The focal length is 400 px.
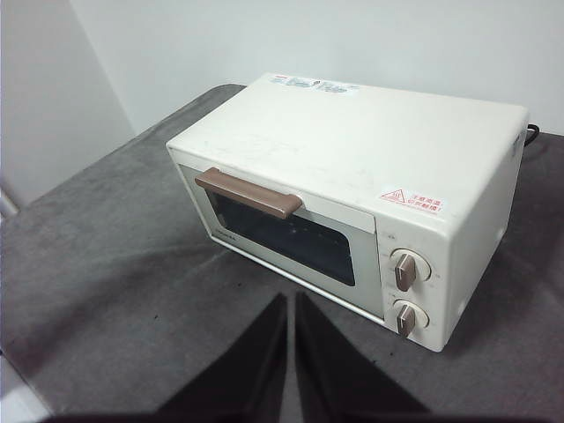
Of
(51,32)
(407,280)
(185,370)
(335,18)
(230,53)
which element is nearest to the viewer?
(407,280)

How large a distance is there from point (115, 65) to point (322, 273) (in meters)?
1.275

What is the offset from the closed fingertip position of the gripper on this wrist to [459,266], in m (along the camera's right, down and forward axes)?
(0.148, 0.020, 0.227)

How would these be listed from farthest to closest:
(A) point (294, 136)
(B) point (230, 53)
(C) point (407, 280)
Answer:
1. (B) point (230, 53)
2. (A) point (294, 136)
3. (C) point (407, 280)

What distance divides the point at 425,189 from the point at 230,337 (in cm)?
31.0

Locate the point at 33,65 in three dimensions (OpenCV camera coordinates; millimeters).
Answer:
(-847, -481, 1322)

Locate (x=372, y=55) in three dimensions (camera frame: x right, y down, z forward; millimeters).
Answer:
(161, -300, 774)

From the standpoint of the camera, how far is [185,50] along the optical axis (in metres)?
1.123

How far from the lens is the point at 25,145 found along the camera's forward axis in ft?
4.541

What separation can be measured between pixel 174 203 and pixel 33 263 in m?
0.259

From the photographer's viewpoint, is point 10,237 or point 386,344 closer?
point 386,344

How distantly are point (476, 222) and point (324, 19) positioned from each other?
1.915ft

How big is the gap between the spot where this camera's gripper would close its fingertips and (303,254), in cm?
35.8

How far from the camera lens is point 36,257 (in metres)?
0.702

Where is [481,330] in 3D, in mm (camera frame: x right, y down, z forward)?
(217, 135, 450)

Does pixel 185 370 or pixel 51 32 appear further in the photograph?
pixel 51 32

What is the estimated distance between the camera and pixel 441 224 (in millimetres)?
309

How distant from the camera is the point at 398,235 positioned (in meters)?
0.334

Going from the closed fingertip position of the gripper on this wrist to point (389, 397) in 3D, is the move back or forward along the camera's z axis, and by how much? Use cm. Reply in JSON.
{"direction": "back", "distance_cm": 5.4}

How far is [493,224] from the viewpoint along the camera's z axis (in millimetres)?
423

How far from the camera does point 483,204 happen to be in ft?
1.152

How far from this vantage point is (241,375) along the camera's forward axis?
0.077 m

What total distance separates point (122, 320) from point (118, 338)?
1.16 inches

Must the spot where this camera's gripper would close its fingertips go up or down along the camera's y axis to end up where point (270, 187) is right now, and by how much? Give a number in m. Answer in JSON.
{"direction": "up", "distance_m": 0.053}

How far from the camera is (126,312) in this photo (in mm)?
571

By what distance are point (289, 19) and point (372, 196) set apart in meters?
0.621

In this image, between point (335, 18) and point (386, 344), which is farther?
point (335, 18)
